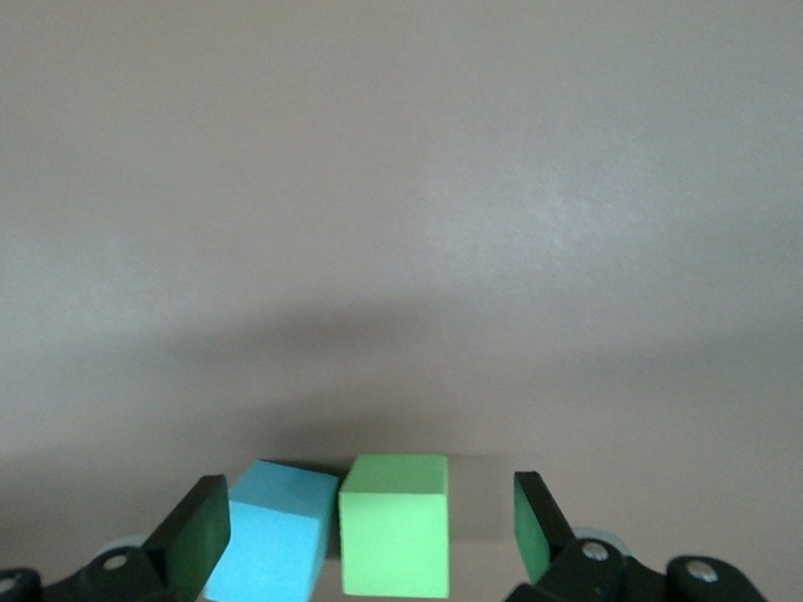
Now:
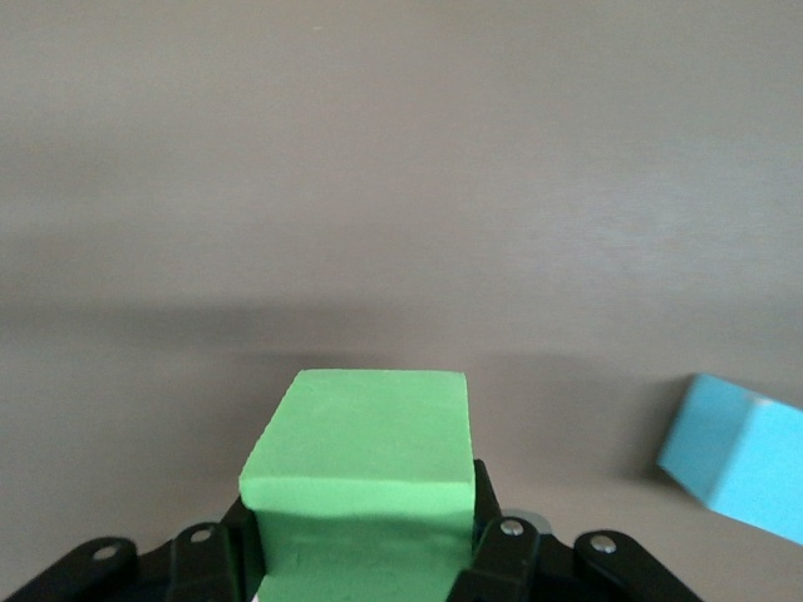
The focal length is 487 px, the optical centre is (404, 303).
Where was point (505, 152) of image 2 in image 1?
[53, 301]
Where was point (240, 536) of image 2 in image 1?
on the gripper
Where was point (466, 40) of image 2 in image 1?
[0, 210]
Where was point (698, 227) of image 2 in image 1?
[223, 339]
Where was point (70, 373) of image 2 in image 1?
out of view
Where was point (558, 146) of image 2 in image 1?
[96, 288]
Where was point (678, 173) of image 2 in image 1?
[197, 296]
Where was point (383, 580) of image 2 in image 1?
out of view
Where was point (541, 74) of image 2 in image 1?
[69, 230]
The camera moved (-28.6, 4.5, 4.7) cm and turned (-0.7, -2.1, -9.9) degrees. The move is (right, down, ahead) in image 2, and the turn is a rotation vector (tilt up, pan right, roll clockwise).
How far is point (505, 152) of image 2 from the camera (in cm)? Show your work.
Same point in image 1: (53, 301)
Lens distortion: small
With the camera's turn undone = (53, 301) rotated by (0.7, 2.1, 9.9) degrees = (85, 238)
Disparity in x = 85 − 505 = -420 px
Pixels from centre = 85 − 404 = -319 px
Depth = (focal length × move right − pixels from centre × move ahead) / disparity = (487 × (-28.6) − (-319) × 4.7) / (-420) = (-13928.2 − (-1499.3)) / (-420) = -12428.9 / (-420) = 29.6 cm
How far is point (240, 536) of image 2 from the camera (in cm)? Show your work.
Same point in image 1: it moves with the camera, so can't triangulate
Depth ≈ 11.8 cm
